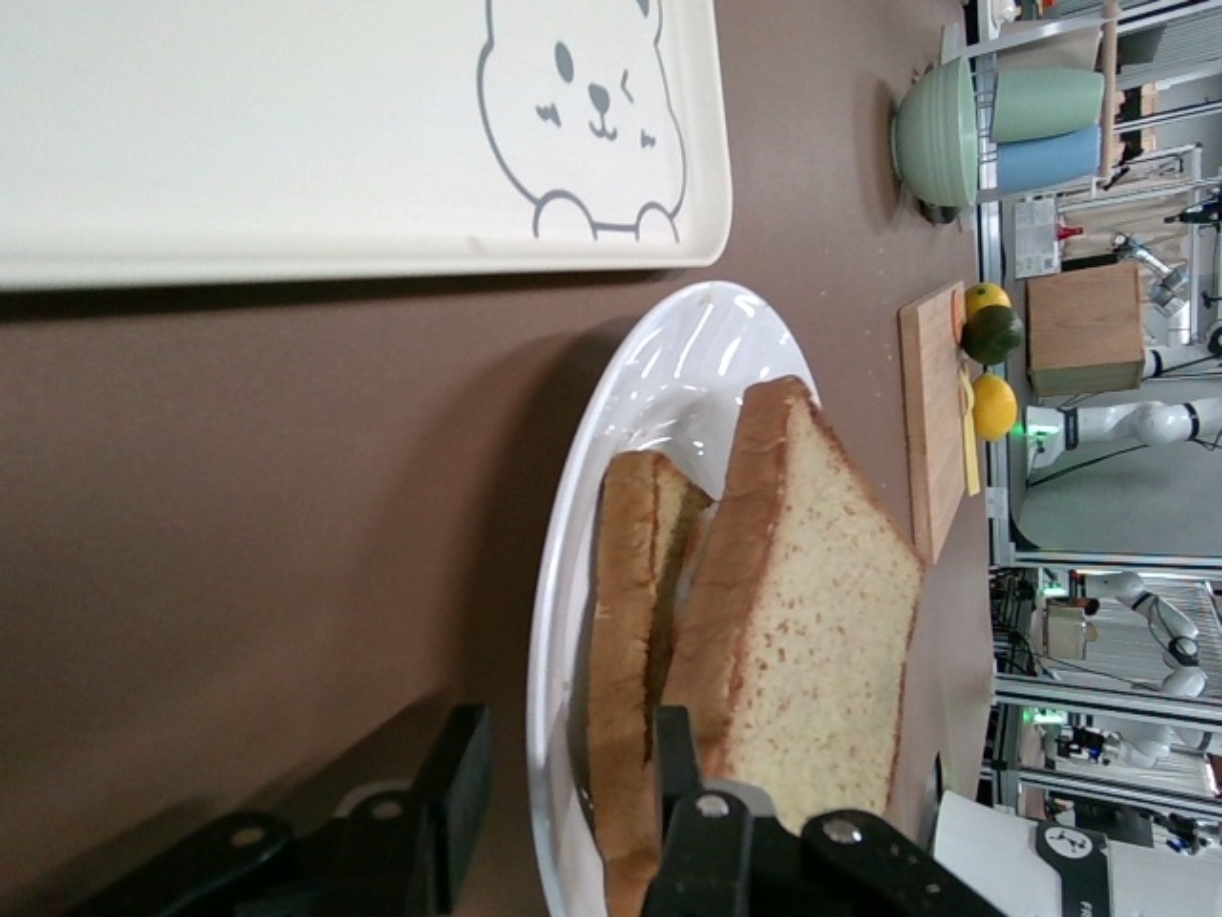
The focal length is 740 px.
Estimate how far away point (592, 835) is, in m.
0.182
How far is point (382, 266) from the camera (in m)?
0.147
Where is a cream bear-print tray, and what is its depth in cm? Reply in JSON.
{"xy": [197, 142], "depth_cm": 12.2}
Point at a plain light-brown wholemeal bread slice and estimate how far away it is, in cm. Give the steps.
Pixel: (652, 507)
Opposite edges: (603, 854), (661, 454)
Span in the image = sqrt((661 - 603)^2 + (854 - 454)^2) = 404 px
True span: about 10.5 cm
Distance = focal length * true span / span in the image = 740 * 10.5 / 404 = 19.2 cm
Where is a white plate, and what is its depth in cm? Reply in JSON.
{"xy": [673, 386], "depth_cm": 22.9}
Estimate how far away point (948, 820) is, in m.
0.708
